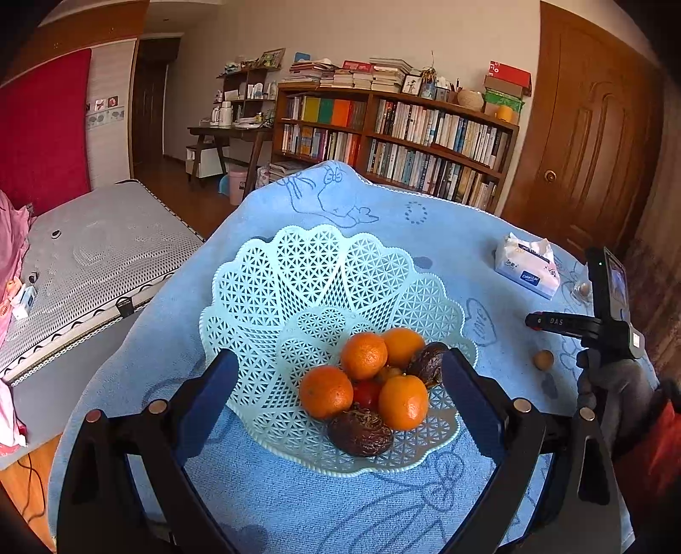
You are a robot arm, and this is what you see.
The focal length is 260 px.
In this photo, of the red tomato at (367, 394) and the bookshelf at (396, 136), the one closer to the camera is the red tomato.
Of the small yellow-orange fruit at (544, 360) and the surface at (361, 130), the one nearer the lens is the small yellow-orange fruit at (544, 360).
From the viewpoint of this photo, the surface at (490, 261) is 16.2 inches away.
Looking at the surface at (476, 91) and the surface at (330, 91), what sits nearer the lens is the surface at (476, 91).
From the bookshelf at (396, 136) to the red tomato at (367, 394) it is 58.2 inches.
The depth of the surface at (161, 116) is 141.1 inches.
